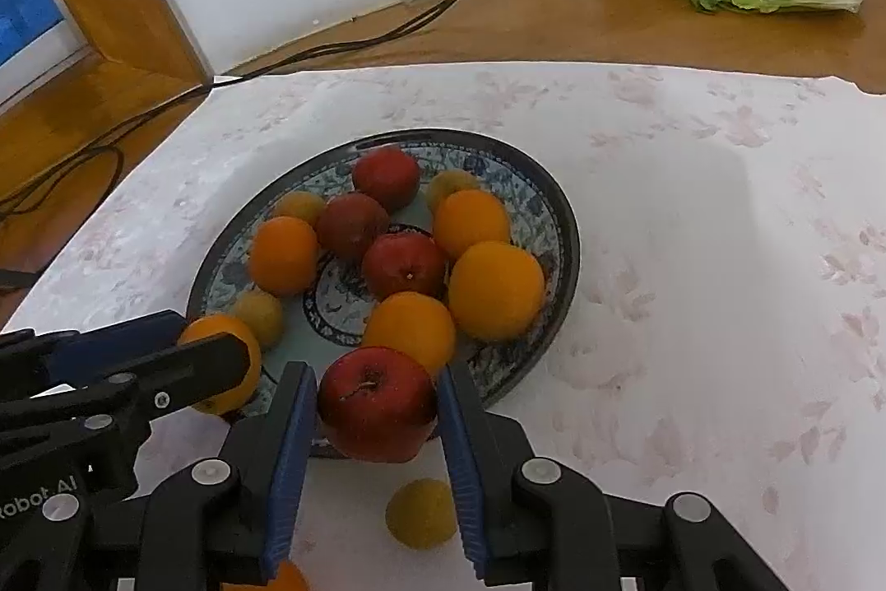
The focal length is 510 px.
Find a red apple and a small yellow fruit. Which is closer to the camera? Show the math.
Red apple: at (379, 414), depth ≈ 11.0 cm
Small yellow fruit: at (420, 513), depth ≈ 13.5 cm
Compare the depths: 11.0 < 13.5
Closer: red apple
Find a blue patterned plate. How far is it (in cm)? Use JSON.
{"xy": [552, 221], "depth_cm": 20.1}
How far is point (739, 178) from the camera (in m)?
0.198
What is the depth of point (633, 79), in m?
0.275
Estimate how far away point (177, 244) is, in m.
0.302
